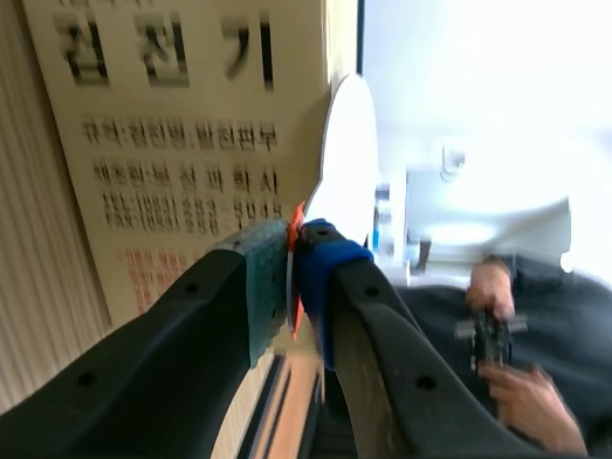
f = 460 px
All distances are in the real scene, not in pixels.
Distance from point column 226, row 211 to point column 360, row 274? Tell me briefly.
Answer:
It's about 0.097 m.
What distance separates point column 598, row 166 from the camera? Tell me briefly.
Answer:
Approximately 2.400 m.
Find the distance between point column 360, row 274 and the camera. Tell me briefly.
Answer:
About 0.086 m from the camera.
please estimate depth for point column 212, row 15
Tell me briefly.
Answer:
0.141 m.
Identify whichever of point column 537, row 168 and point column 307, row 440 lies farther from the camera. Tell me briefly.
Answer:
Point column 537, row 168 is further away.
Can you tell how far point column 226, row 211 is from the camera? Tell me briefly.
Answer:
0.173 m, roughly.
